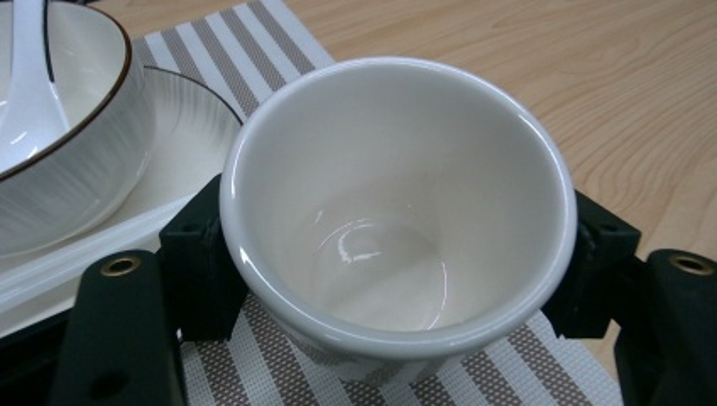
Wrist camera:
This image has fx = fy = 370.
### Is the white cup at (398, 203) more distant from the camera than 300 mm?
no

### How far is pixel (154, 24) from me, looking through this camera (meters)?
Close to 0.276 m.

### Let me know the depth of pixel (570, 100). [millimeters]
Roughly 232 mm.

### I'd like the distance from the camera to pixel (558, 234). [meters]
It's 0.077 m away.

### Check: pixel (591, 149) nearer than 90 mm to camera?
no

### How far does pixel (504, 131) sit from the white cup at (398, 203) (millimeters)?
Roughly 46 mm in a straight line.

